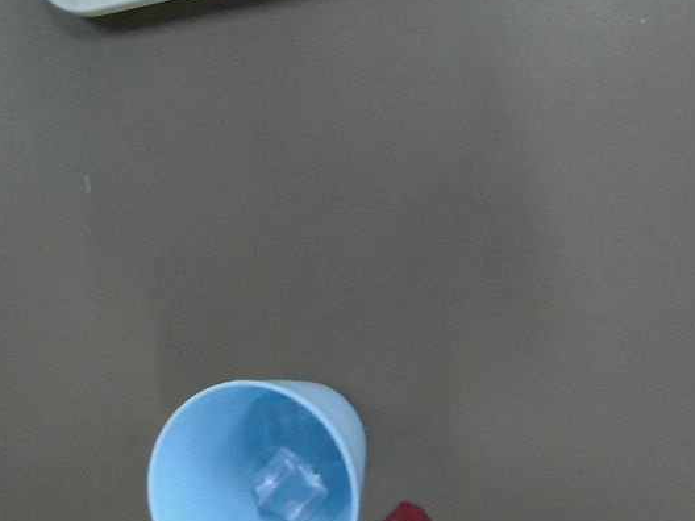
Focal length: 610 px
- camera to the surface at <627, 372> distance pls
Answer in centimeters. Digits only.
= 27
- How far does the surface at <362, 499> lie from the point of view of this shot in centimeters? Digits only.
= 29
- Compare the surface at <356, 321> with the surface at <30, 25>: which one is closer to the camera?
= surface at <356, 321>
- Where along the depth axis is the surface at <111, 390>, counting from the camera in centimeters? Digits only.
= 31
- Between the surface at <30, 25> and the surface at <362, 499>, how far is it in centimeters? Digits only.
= 31
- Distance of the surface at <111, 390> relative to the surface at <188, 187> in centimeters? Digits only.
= 11
